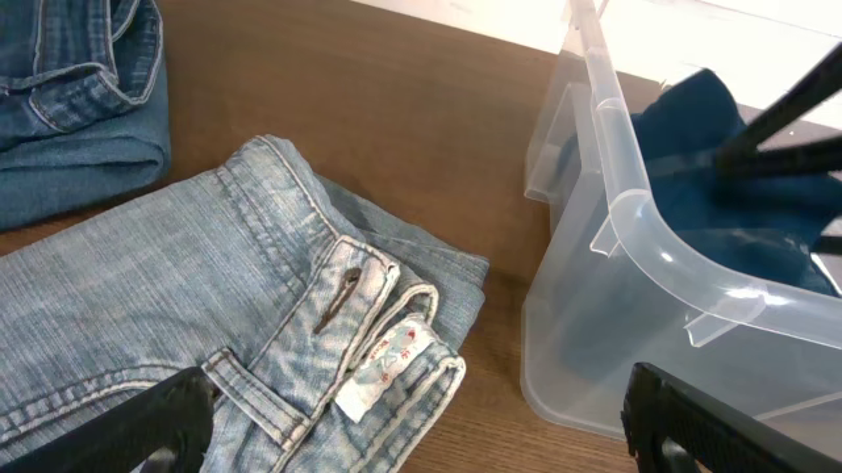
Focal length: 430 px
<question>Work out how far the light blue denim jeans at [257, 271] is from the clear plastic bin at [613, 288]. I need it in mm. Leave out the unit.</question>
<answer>153</answer>
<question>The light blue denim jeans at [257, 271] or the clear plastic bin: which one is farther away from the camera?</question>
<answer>light blue denim jeans</answer>
